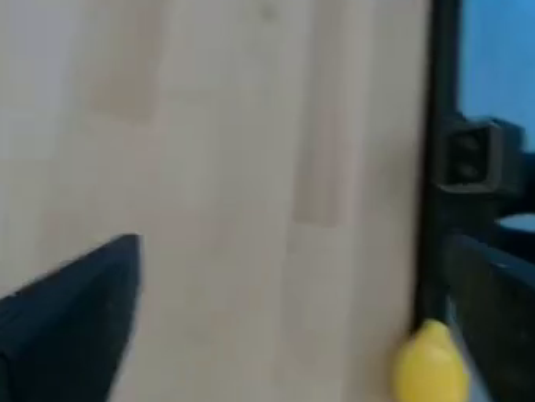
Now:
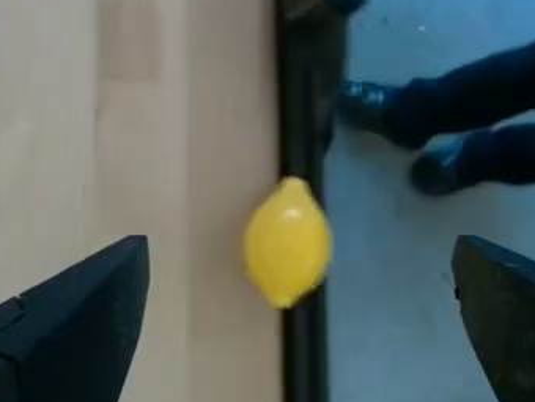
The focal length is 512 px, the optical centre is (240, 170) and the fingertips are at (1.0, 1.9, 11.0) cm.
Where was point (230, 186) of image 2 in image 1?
[378, 319]
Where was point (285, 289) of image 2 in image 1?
out of view
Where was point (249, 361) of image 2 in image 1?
out of view
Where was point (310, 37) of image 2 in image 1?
[453, 204]
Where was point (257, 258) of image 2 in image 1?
[406, 388]
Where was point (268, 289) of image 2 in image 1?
out of view
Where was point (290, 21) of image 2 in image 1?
[443, 192]
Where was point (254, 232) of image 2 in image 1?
[405, 365]
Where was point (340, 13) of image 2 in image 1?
[495, 200]
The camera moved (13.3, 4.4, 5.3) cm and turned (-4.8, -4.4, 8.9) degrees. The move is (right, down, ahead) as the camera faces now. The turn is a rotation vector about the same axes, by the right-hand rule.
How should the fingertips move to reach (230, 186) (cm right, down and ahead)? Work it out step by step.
Match in image 1: (378, 319)
Lens distortion: small
With the camera's turn undone = (378, 319) rotated by (4.8, 4.4, -8.9) degrees = (436, 251)
Shift in x = 436 - 230 = 206 px
Pixels from centre = 436 - 240 = 196 px
Depth = (focal length * move right - pixels from centre * move ahead) / shift = (512 * 13.3 - 196 * 5.3) / 206 = (6809.6 - 1038.8) / 206 = 5770.8 / 206 = 28.0 cm
Right of the camera = (x - centre x) * depth / focal length = (230 - 240) * 28.0 / 512 = -0.5 cm
Down from the camera = (y - centre y) * depth / focal length = (186 - 170) * 28.0 / 512 = 0.9 cm
Offset = (right, down, depth) - fingertips = (-0.5, 0.9, 28.0) - (1.0, 1.9, 11.0) = (-1.5, -1.0, 17.0) cm
Is that point where the fingertips would close? no
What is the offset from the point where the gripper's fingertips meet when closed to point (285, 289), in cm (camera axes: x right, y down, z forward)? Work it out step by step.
Match in image 1: out of view, so can't triangulate
Depth: about 24.1 cm
Right of the camera = (x - centre x) * depth / focal length = (285 - 240) * 24.1 / 512 = 2.1 cm
Down from the camera = (y - centre y) * depth / focal length = (289 - 170) * 24.1 / 512 = 5.6 cm
Offset = (right, down, depth) - fingertips = (2.1, 5.6, 24.1) - (1.0, 1.9, 11.0) = (1.1, 3.7, 13.1) cm
Is that point where the fingertips would close? no
